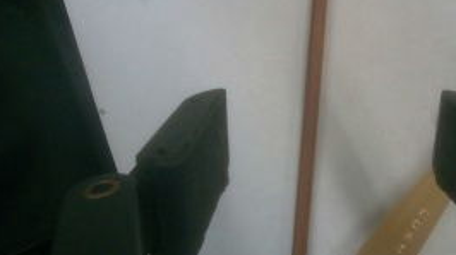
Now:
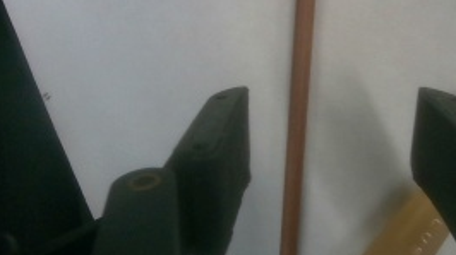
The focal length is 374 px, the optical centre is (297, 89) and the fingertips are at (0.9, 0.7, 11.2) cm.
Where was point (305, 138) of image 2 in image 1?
[315, 148]
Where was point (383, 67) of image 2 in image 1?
[379, 91]
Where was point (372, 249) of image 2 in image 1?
[371, 241]
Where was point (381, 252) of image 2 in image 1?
[379, 239]
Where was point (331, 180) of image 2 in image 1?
[338, 184]
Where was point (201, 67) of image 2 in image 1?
[232, 90]
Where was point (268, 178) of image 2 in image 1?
[283, 182]
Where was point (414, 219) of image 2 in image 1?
[405, 212]
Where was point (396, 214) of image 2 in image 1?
[392, 210]
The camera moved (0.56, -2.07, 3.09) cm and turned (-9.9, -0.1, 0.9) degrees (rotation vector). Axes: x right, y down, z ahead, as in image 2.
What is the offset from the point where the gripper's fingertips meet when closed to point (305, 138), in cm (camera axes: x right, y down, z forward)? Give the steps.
Match in image 1: (315, 148)
Lens distortion: small
With the camera's turn undone = (315, 148) rotated by (9.9, 0.1, -0.9) degrees = (316, 83)
Disparity in y = 83 - 138 = -55 px
Pixels from centre = 83 - 89 = -6 px
Depth = (focal length × move down - pixels from centre × move ahead) / disparity = (374 × (-2.07) - (-6) × 3.09) / (-55) = (-774.18 - (-18.54)) / (-55) = -755.64 / (-55) = 13.7 cm
Right of the camera = (x - centre x) × depth / focal length = (305 - 297) × 13.7 / 374 = 0.3 cm
Down from the camera = (y - centre y) × depth / focal length = (138 - 89) × 13.7 / 374 = 1.8 cm
From the fingertips = (right, down, depth) - fingertips = (0.3, 1.8, 13.7) - (0.9, 0.7, 11.2) = (-0.6, 1.1, 2.5) cm
Between the fingers? no
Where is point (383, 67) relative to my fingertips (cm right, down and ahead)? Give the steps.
Match in image 1: (379, 91)
Lens distortion: small
With the camera's turn undone = (379, 91) rotated by (9.9, 0.1, -0.9) degrees = (380, 24)
Disparity in y = 24 - 67 = -43 px
Pixels from centre = 24 - 89 = -65 px
Depth = (focal length × move down - pixels from centre × move ahead) / disparity = (374 × (-2.07) - (-65) × 3.09) / (-43) = (-774.18 - (-200.85)) / (-43) = -573.33 / (-43) = 13.3 cm
Right of the camera = (x - centre x) × depth / focal length = (383 - 297) × 13.3 / 374 = 3.1 cm
Down from the camera = (y - centre y) × depth / focal length = (67 - 89) × 13.3 / 374 = -0.8 cm
From the fingertips = (right, down, depth) - fingertips = (3.1, -0.8, 13.3) - (0.9, 0.7, 11.2) = (2.2, -1.5, 2.1) cm
Between the fingers? no
